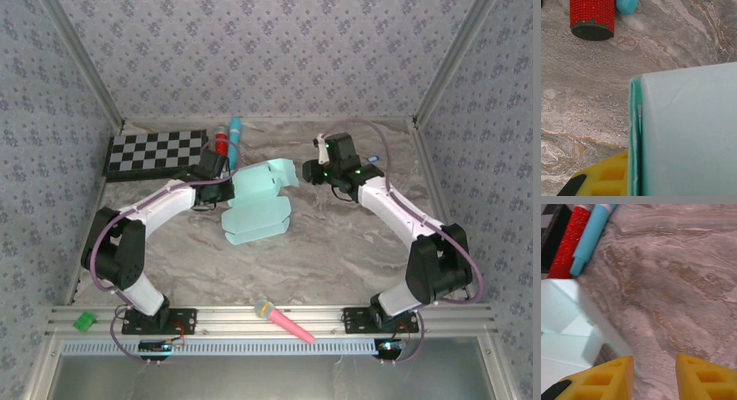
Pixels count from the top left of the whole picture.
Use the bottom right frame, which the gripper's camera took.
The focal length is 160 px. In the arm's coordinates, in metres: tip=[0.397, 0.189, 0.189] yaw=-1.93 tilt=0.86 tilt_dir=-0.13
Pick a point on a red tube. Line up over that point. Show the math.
Red tube: pixel (568, 240)
Going straight down, the gripper lands at: (682, 364)
Error right in the image ≈ -0.219 m
Error up in the image ≈ 0.253 m
Image right, in the arm's axes = (cos(yaw), sin(yaw)) = (cos(-1.93), sin(-1.93)) = (-0.352, -0.936)
Image up, in the arm's axes = (-sin(yaw), cos(yaw)) = (0.936, -0.352)
Move = error right × image right + error up × image up = -0.219 × (-0.352, -0.936) + 0.253 × (0.936, -0.352) = (0.314, 0.116) m
Target = tip + move = (0.397, 0.189) + (0.314, 0.116) = (0.711, 0.305) m
Distance to move = √(0.314² + 0.116²) = 0.335 m
Lined up before moving (within 0.02 m)? 0.335 ≥ 0.02, so no
